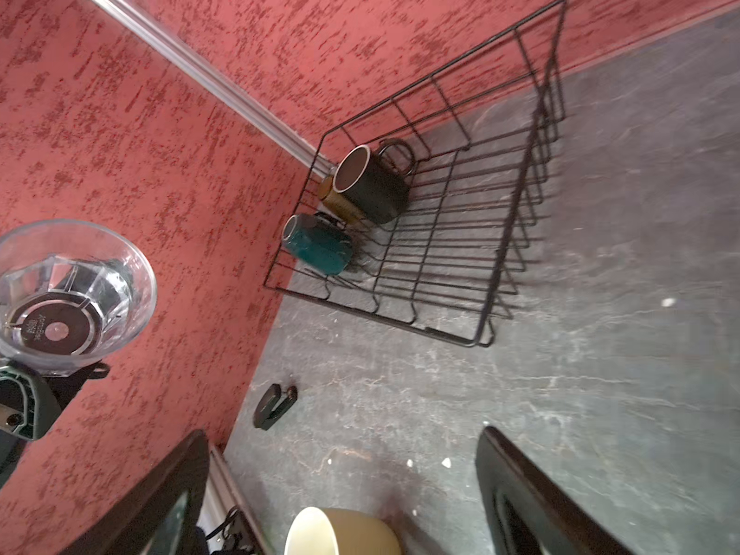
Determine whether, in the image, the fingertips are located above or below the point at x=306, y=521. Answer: Above.
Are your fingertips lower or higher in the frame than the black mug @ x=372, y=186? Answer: Lower.
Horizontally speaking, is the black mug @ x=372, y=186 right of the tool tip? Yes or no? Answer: Yes.
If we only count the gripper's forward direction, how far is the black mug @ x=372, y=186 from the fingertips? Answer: Around 41.8 cm.
